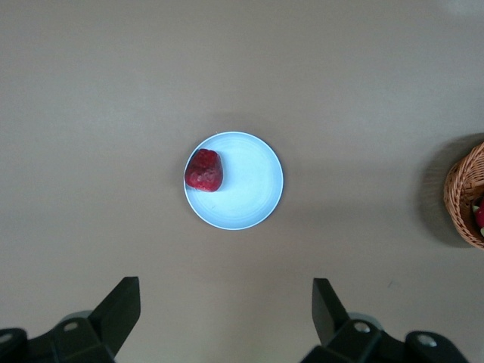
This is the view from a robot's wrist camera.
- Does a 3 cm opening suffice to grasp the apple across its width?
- no
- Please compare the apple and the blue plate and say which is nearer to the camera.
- Pretty sure it's the apple.
